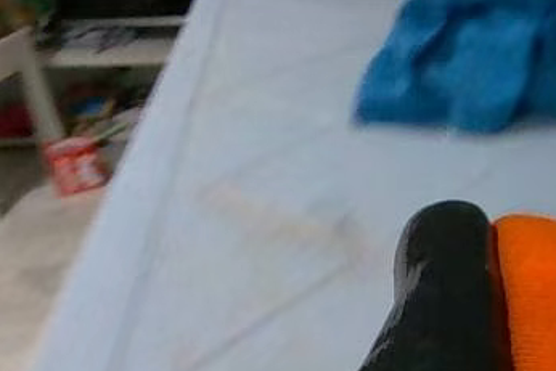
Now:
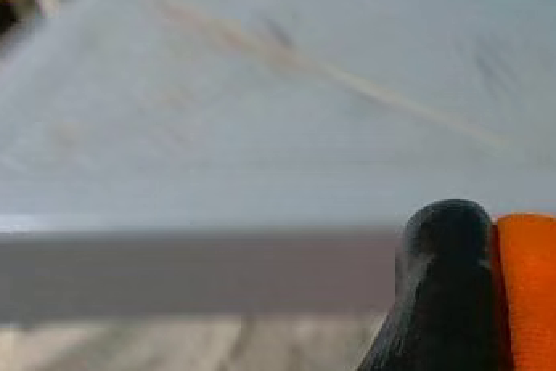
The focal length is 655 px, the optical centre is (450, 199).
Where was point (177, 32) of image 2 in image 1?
[246, 230]
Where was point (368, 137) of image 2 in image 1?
hidden
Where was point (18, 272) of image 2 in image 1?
out of view
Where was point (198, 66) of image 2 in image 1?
[284, 266]
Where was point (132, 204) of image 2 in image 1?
out of view
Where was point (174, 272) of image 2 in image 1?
out of view
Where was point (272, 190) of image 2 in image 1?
out of view
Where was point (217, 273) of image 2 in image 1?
out of view
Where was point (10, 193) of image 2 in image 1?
out of view
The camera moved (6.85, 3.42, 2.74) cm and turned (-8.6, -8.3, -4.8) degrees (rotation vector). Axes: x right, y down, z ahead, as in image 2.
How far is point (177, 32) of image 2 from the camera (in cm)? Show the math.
In image 1: (246, 230)
Lens distortion: small
Corrected for the turn = (246, 230) rotated by (8.6, 8.3, 4.8) degrees = (348, 119)
Disparity in x = 348 - 177 = 171 px
Pixels from centre = 348 - 450 = -102 px
Depth = (focal length · move right - pixels from centre · move ahead) / disparity = (655 · 6.85 - (-102) · 2.74) / 171 = (4486.75 - (-279.48)) / 171 = 4766.23 / 171 = 27.9 cm
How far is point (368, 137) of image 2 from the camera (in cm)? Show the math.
In image 1: hidden, so can't triangulate
Depth ≈ 21.8 cm
